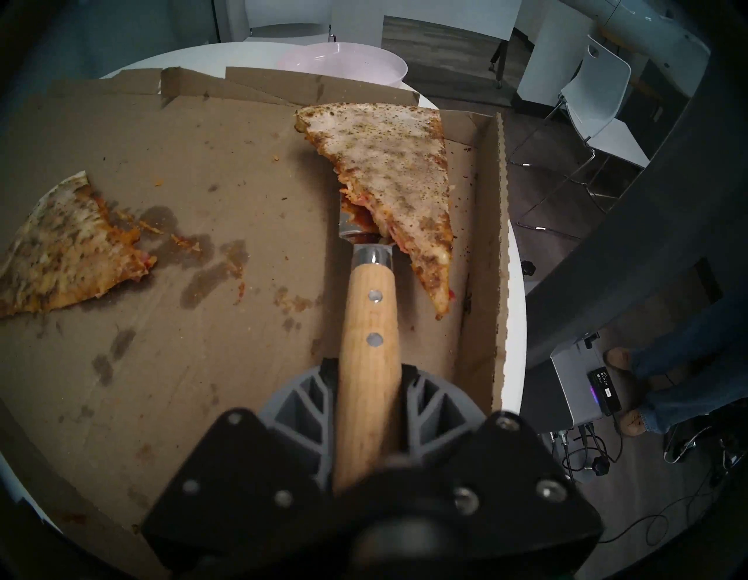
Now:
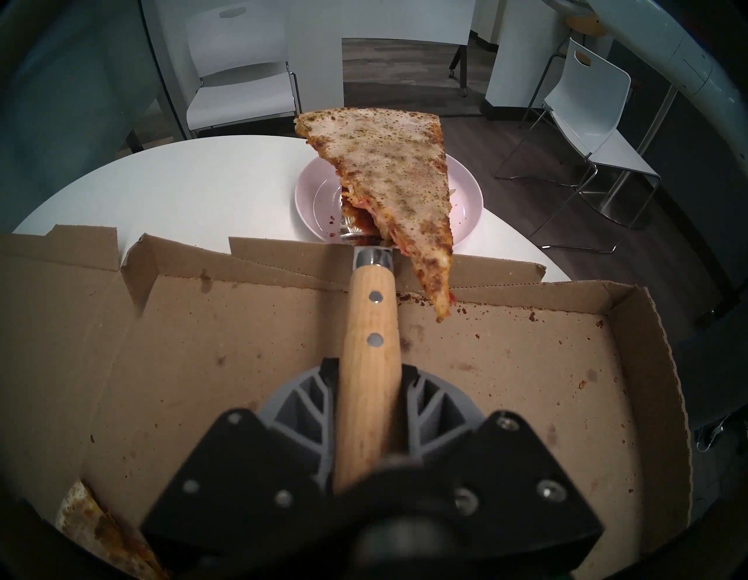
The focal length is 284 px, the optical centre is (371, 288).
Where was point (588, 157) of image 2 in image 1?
[587, 141]
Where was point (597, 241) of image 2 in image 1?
[595, 236]
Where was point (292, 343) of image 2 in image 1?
[245, 117]
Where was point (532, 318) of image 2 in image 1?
hidden
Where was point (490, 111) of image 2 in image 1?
[518, 104]
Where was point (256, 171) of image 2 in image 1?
[263, 57]
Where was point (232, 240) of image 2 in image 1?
[229, 69]
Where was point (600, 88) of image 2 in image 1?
[604, 79]
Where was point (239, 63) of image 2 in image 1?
[286, 20]
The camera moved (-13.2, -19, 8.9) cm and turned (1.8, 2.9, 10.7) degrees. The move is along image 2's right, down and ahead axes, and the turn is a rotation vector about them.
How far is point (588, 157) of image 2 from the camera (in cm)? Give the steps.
Match in image 1: (587, 141)
Lens distortion: too large to triangulate
Depth by eye ~ 91.0 cm
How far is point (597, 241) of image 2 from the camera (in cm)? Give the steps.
Match in image 1: (595, 236)
Lens distortion: too large to triangulate
Depth by eye ~ 134.0 cm
